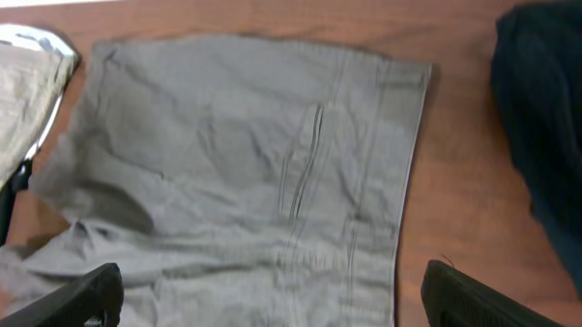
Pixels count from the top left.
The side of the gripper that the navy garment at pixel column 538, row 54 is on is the right.
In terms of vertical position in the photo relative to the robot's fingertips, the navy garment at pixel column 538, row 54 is further up.
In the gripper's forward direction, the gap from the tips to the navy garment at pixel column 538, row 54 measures 0.19 meters.
